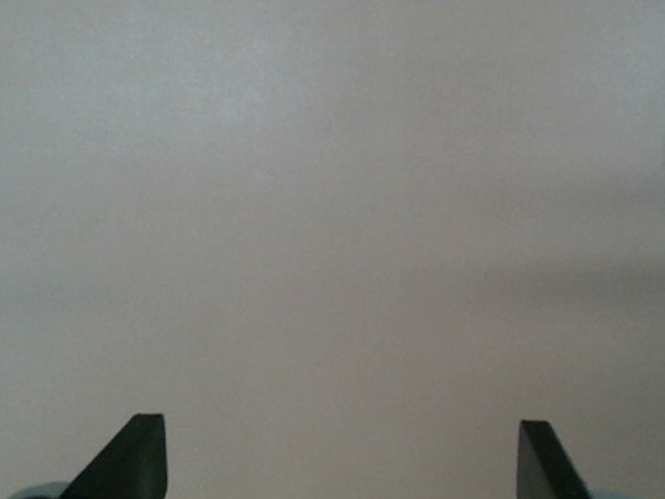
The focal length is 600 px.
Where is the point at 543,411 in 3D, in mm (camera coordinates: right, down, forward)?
(226, 174, 631)

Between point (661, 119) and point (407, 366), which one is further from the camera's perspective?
point (407, 366)

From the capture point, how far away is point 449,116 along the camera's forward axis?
0.576 metres

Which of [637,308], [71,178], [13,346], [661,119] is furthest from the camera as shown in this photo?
[13,346]

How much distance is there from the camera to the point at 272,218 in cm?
61.9

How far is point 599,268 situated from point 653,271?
2.17 inches

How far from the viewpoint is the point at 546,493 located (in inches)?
4.82

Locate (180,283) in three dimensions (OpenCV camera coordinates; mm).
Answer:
(-159, 35, 646)

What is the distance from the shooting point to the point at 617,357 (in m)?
0.609

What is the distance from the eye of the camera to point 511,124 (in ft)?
1.874

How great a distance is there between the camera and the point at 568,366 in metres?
0.618

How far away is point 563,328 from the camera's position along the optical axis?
0.609m

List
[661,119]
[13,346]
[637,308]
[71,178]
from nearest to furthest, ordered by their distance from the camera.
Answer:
[661,119]
[637,308]
[71,178]
[13,346]

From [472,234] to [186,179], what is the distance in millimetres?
296

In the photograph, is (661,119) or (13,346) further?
(13,346)

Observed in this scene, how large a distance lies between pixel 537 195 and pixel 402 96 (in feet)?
0.545

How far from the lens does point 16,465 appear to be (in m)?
0.716

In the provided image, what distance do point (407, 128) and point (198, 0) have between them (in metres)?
0.238

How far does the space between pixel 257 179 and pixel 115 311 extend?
0.212m

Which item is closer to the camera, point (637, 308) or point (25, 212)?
point (637, 308)

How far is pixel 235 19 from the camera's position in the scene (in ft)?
1.906

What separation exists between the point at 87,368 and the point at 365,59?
446mm

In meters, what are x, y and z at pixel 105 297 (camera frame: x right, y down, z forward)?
(-0.239, 0.050, 0.659)
